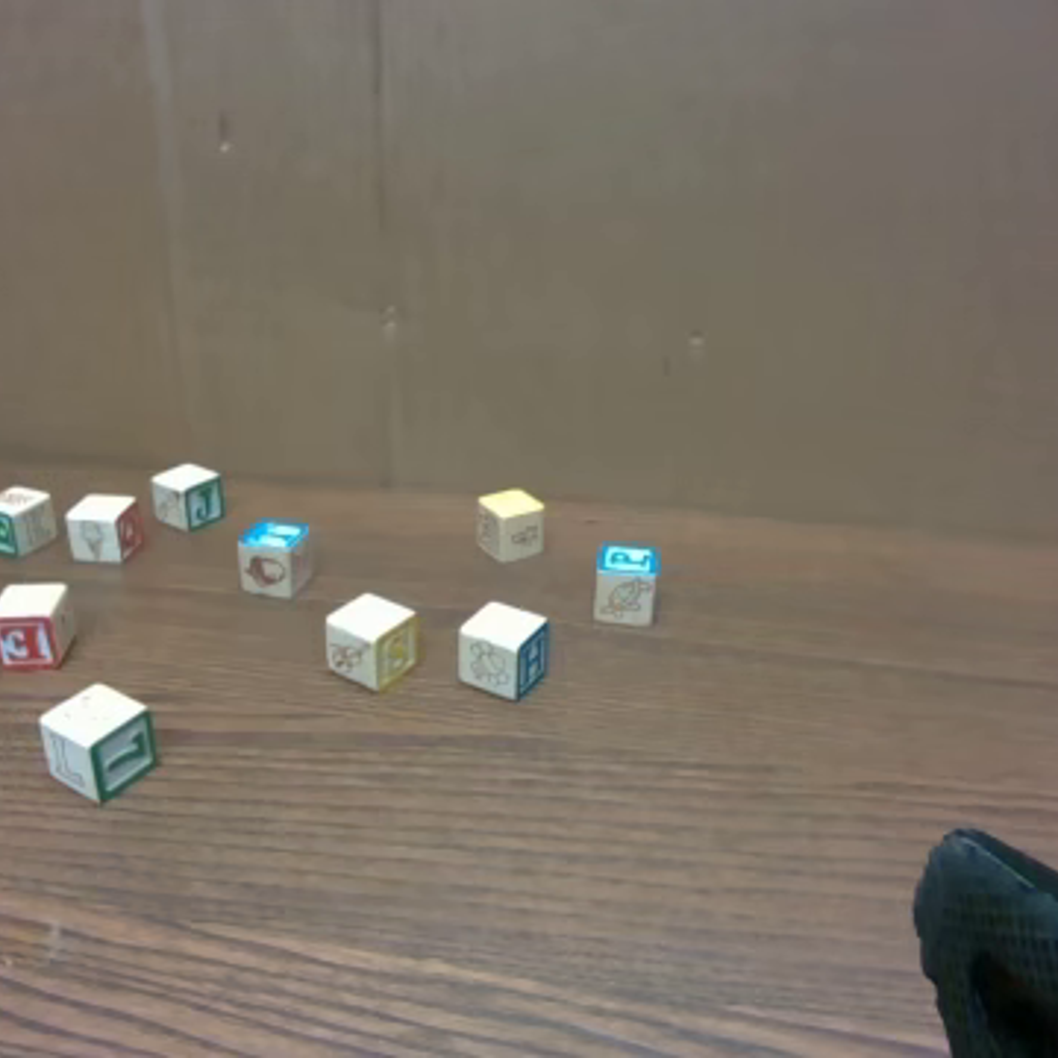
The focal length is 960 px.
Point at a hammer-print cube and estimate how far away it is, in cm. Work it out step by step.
Location: (33, 615)
Edge pixels: (30, 586), (30, 668)
Size in the image = 668 - 586 = 82 px
Physical size ≈ 3.9 cm
Distance from the camera = focal length * physical size / size in the image = 960 * 3.9 / 82 = 45.7 cm
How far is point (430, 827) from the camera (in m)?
0.360
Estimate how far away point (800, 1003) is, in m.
0.291
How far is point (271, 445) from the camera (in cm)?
66.7
